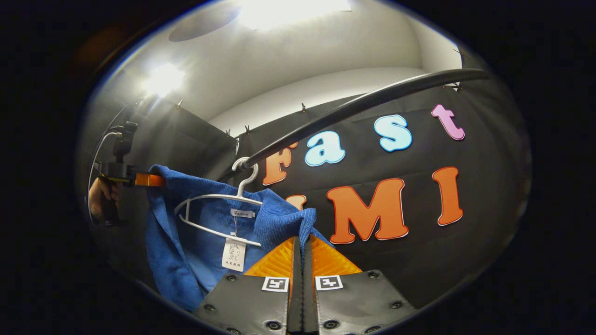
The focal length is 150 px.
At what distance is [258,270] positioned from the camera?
79mm

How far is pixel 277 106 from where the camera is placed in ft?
4.571

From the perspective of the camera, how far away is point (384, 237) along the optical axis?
20.51 inches

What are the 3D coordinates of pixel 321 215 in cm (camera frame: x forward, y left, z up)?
(70.4, -11.0, -24.9)

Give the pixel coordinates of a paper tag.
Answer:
(233, 253)

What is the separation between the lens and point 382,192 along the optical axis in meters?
0.594

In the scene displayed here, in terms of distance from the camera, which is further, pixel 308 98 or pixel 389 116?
pixel 308 98

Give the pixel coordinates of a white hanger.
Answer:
[219,197]

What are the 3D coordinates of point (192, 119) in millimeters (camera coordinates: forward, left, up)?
(931, 884, 479)

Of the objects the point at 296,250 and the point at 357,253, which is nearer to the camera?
the point at 296,250

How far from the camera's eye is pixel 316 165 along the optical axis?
82.2cm

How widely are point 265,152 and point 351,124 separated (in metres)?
0.720

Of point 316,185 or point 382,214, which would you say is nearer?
point 382,214

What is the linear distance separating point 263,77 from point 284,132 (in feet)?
3.648

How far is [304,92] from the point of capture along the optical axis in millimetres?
1388

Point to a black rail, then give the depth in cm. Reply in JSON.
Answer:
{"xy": [354, 109], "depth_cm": 14.1}

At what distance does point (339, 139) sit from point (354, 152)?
13.6 centimetres

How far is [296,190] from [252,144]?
65.4 centimetres

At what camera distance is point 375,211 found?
58.3 cm

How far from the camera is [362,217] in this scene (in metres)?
0.603
